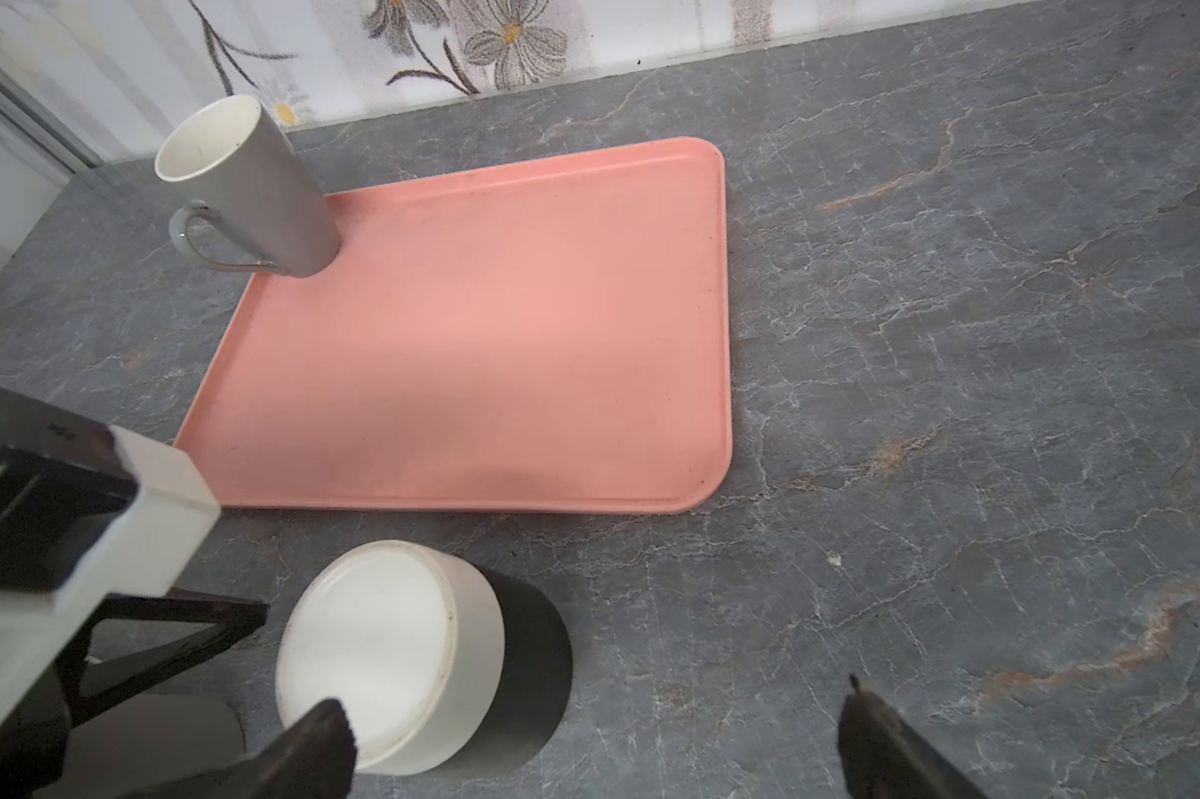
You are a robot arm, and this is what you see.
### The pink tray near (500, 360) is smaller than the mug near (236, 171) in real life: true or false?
False

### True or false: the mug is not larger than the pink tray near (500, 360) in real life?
True

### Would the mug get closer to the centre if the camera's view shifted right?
No

